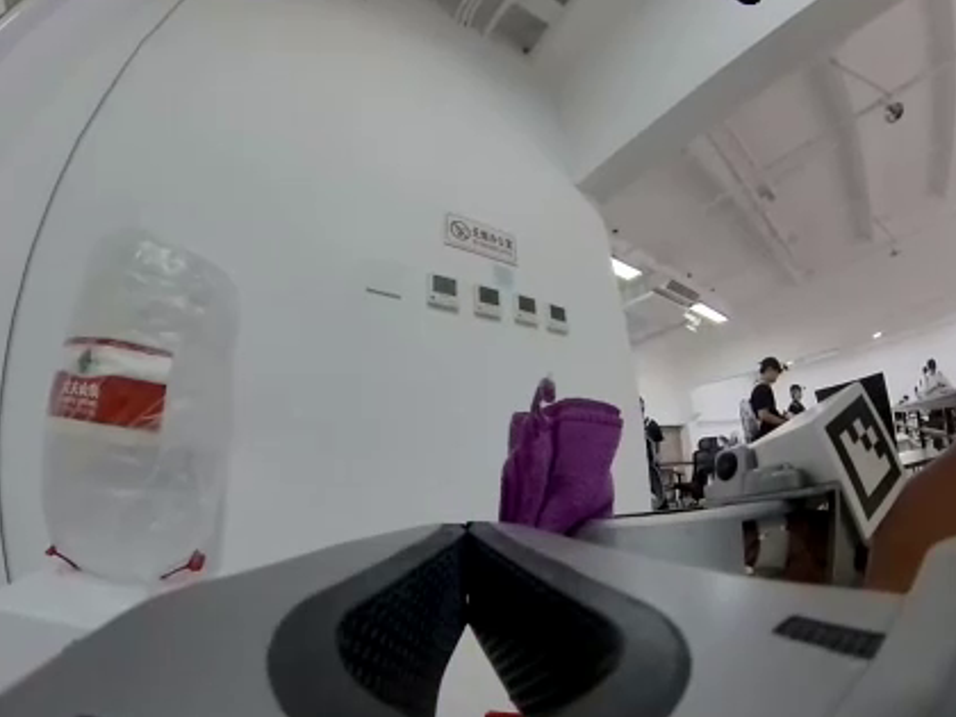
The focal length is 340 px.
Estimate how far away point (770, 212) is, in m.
2.962
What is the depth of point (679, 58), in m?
0.951
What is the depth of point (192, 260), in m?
0.397
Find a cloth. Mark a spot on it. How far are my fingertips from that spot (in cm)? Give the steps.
Where the fingertips would meet: pixel (487, 507), depth ≈ 11.0 cm
Cloth: pixel (561, 463), depth ≈ 13.5 cm
Ahead = object depth - fingertip depth = 13.5 - 11.0 = 2.5 cm
Right of the fingertips ≈ 3.2 cm
Down from the fingertips ≈ -0.7 cm
Distance = sqrt(ahead^2 + right^2 + down^2) = sqrt(2.5^2 + 3.2^2 + (-0.7)^2) = 4.1 cm
